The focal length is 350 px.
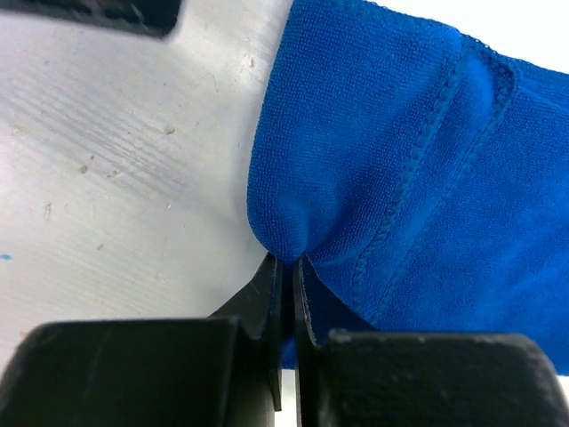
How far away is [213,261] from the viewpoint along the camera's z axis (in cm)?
15.2

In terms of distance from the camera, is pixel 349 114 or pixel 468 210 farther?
pixel 468 210

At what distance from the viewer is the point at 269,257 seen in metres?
0.13

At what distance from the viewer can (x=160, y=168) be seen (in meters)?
0.14

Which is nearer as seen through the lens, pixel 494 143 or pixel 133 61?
pixel 133 61

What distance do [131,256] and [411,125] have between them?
0.13m

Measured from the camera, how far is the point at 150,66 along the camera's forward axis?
0.417 feet

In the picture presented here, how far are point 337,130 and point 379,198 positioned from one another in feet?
0.11

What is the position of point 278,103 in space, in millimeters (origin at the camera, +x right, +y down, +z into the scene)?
(-5, -43, 129)

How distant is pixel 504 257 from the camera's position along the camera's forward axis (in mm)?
165

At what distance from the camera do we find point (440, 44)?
129 mm

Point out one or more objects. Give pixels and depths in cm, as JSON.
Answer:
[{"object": "blue towel", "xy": [399, 152], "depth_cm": 13.8}]

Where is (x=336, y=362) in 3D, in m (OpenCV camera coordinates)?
(0.004, 0.014, 0.033)

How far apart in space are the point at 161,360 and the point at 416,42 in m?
0.14

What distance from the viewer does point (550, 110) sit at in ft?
0.47

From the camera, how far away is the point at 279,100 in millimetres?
129

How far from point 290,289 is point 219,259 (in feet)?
0.15
